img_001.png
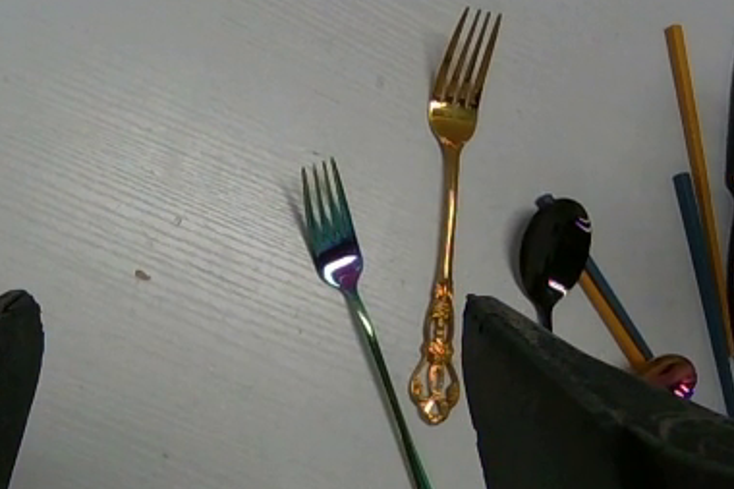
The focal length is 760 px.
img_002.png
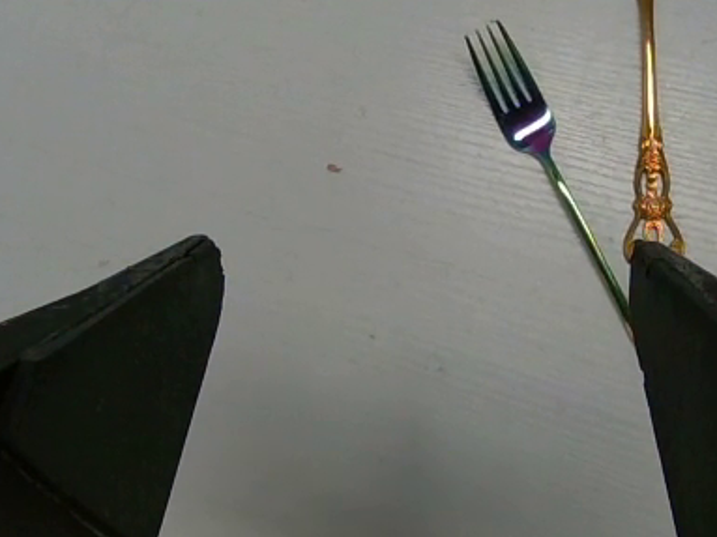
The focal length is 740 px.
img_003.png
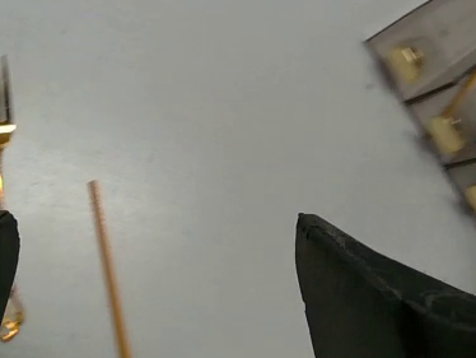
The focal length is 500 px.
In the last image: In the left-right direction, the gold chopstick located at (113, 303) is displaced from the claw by 4.0cm to the left.
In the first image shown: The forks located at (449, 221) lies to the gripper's right.
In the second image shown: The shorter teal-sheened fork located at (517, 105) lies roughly 19.6cm from the fingertips.
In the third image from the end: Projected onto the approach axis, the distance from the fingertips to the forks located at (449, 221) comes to 15.9cm.
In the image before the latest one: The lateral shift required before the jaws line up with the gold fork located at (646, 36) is 9.5cm to the right.
